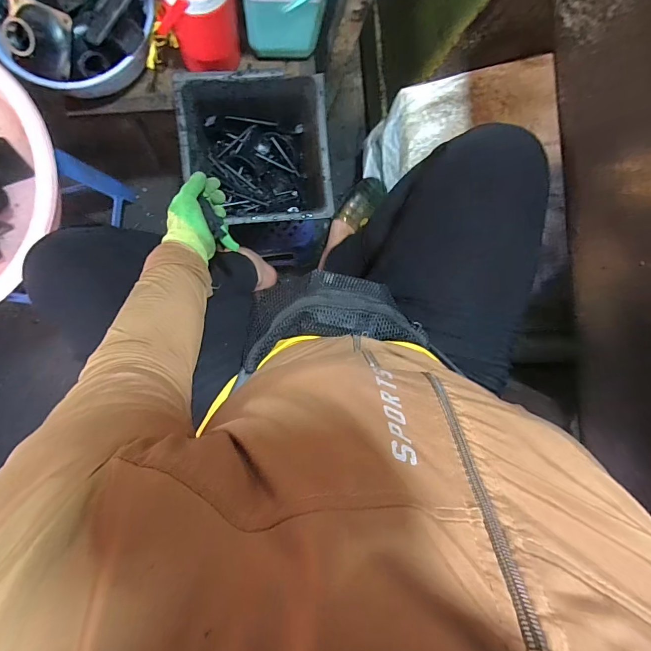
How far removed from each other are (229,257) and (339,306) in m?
0.368

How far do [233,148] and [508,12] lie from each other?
0.503 m

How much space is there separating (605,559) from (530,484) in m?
0.035

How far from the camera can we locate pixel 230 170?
69.5cm

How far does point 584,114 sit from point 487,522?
48.6 centimetres

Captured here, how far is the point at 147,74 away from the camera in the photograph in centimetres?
62.7

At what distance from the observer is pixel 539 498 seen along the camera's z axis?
0.190 m

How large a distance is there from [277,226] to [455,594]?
77.0cm

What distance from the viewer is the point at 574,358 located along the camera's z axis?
506 millimetres

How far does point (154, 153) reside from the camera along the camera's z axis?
3.238ft

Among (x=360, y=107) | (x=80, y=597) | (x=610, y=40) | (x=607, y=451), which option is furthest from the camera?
(x=360, y=107)

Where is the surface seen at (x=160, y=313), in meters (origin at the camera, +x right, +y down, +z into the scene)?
(-0.167, -0.013, 0.365)

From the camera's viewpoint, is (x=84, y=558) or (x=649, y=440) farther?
(x=649, y=440)

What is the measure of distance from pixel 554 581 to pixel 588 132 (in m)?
0.480

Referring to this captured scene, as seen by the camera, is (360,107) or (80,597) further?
(360,107)

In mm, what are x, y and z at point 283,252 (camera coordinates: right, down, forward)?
(-103, -168, 849)

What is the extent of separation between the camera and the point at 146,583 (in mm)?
112

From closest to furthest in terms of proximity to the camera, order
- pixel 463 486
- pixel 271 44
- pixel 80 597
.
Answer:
pixel 80 597 < pixel 463 486 < pixel 271 44

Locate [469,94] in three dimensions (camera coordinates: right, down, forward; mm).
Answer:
(290, -480, 805)

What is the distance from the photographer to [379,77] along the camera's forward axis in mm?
1013

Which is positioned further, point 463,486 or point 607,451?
point 607,451

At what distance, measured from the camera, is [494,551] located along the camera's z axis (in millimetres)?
155

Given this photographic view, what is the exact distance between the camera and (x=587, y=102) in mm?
448
